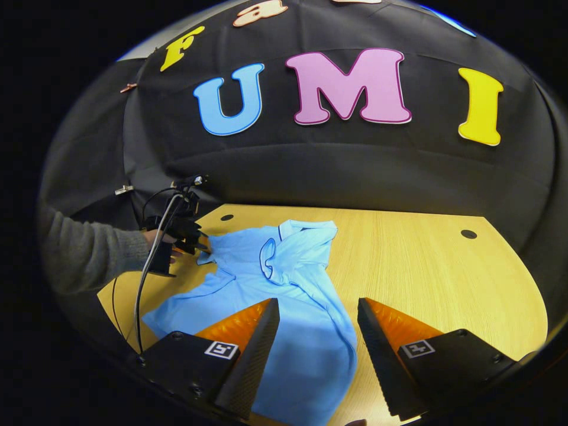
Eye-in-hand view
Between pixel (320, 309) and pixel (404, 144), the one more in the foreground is pixel (320, 309).
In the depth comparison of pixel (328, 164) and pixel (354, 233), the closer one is pixel (354, 233).
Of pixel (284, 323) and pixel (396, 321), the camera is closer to pixel (396, 321).
